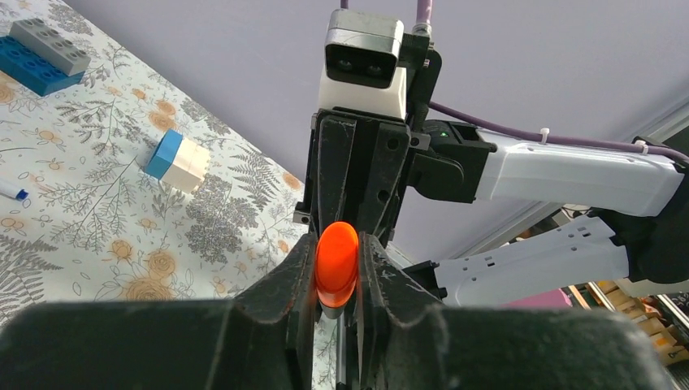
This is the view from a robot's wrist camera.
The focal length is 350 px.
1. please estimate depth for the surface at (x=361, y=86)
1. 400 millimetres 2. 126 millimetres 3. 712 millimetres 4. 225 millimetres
4. 225 millimetres
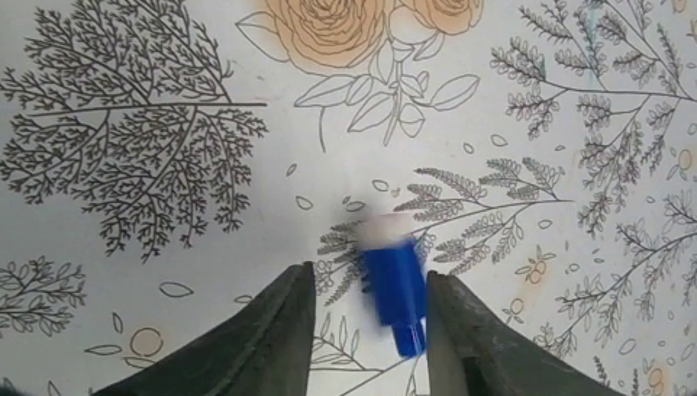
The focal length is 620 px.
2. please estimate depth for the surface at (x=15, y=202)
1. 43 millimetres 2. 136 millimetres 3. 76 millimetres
2. 136 millimetres
